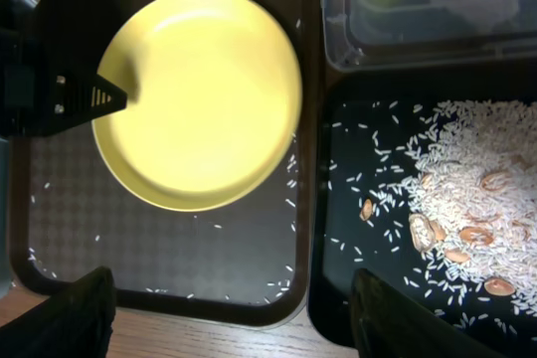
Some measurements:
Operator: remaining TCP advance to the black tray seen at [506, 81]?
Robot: Around 16.2 cm to go.
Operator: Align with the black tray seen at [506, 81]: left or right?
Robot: Going by the photo, right.
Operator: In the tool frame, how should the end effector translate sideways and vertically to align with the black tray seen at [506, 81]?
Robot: You'd move 19.4 cm to the right and 4.0 cm up.
